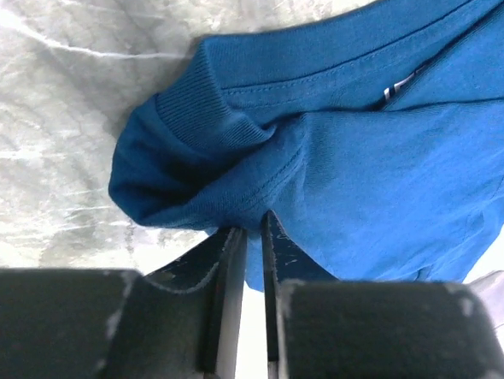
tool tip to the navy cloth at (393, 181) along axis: 1.2in
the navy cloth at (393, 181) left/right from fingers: 2.9in right
